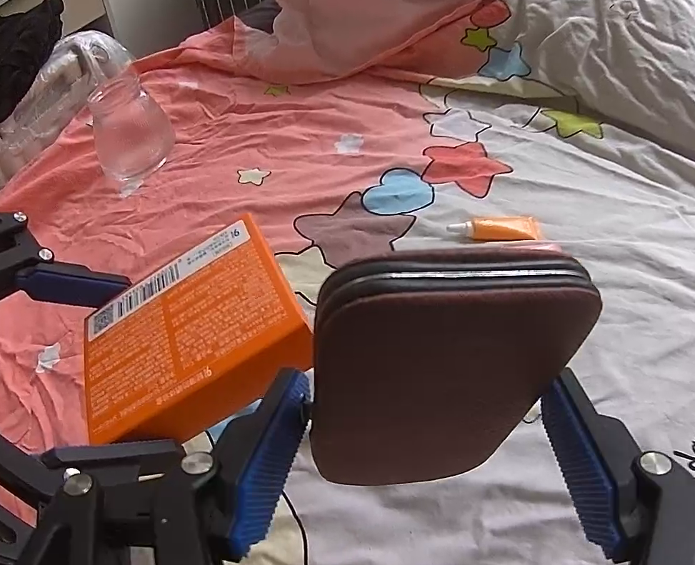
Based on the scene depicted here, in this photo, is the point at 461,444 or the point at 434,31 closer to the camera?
the point at 461,444

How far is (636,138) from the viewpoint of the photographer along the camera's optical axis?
356mm

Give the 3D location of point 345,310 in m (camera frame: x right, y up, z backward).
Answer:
(0.000, -0.005, -0.080)

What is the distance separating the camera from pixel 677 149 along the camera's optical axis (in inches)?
13.42

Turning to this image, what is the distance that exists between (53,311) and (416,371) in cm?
39.3

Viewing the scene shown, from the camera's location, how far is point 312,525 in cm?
22.3

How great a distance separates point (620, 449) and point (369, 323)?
0.187ft

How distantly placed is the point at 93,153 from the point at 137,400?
45.1 cm

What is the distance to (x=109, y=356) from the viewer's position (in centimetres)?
16.0

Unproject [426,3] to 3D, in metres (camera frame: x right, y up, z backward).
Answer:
(0.081, 0.326, -0.435)

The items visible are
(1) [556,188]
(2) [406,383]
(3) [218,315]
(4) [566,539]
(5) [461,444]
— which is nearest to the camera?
(2) [406,383]

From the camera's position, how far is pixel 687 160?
1.072ft

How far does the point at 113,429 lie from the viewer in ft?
0.447

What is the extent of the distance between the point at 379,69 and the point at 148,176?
0.980ft

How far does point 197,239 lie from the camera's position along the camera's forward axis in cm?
36.2

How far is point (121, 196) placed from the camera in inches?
17.01

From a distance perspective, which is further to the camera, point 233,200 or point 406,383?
point 233,200

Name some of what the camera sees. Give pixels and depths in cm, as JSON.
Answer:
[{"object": "brown case", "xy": [452, 371], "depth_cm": 9.3}]
